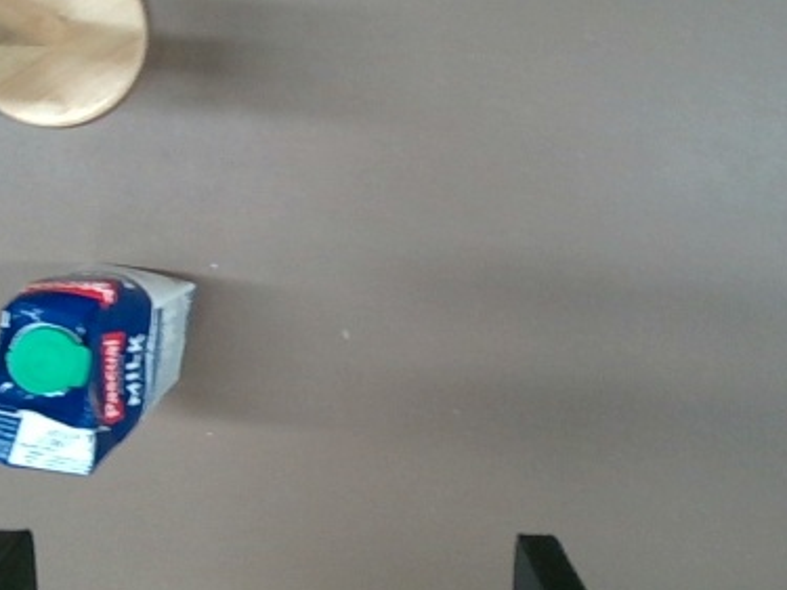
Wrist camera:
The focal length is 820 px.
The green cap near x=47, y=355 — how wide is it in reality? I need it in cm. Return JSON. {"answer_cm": 3.7}
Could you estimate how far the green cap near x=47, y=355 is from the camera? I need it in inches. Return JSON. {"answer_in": 14.6}
